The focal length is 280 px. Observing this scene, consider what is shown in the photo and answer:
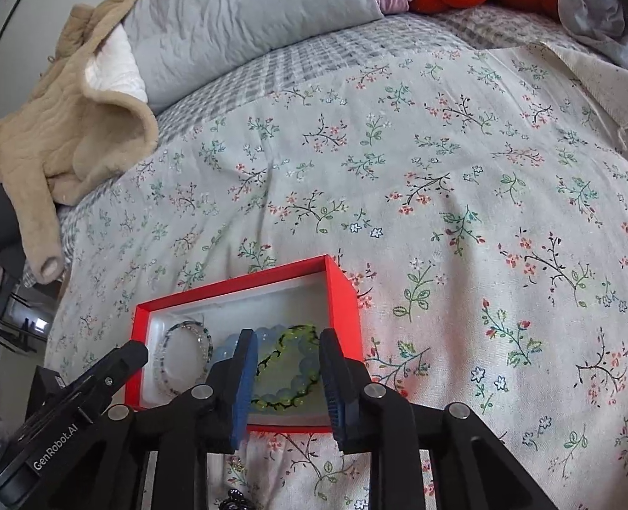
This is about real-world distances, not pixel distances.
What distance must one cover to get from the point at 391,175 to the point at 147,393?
290mm

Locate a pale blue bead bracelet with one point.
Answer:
(273,397)

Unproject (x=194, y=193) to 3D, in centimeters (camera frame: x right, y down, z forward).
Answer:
(-17.6, -9.4, 38.6)

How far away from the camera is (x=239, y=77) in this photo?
48.6 cm

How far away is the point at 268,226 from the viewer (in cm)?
26.6

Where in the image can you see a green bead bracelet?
(294, 365)

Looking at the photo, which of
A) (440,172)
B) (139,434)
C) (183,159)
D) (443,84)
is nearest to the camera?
(139,434)

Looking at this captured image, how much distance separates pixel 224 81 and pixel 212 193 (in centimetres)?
34.3

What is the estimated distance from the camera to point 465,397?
0.134 metres

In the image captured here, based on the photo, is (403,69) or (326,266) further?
(403,69)

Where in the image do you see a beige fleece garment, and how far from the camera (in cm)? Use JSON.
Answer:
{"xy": [64, 140], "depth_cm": 61.1}

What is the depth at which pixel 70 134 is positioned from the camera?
61.2cm

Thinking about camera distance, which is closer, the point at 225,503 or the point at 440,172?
the point at 225,503

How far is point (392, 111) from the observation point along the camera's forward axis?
291 mm

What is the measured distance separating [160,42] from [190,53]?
0.376ft

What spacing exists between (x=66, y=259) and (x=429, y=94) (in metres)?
0.947

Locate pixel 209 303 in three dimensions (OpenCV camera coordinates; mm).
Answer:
(-76, 35, 195)

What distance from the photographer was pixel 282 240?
0.818ft

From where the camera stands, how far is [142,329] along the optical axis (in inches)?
8.19

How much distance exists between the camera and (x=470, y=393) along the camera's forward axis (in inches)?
5.26
